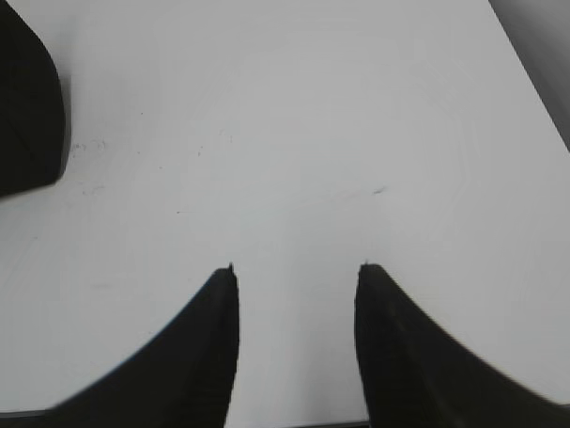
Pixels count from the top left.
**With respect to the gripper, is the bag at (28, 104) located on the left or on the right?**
left

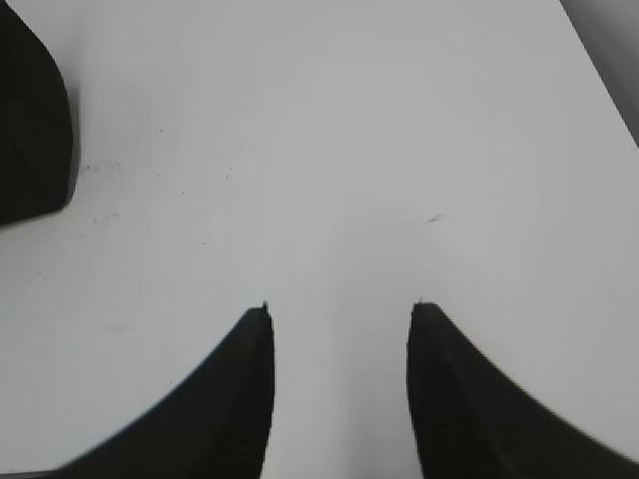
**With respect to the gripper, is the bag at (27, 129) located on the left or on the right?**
left

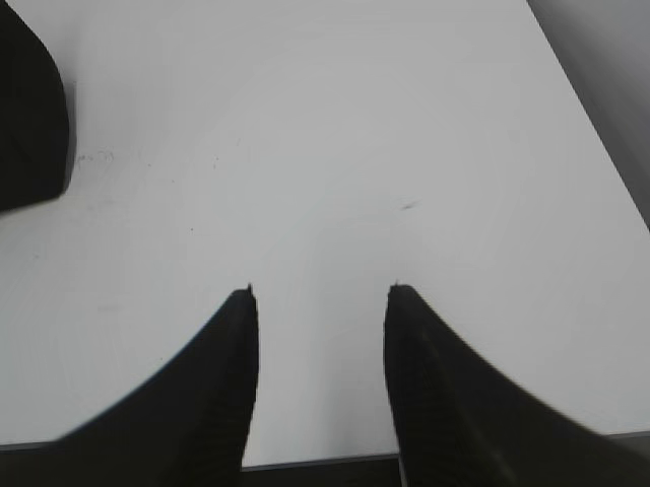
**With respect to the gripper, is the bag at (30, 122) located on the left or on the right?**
left

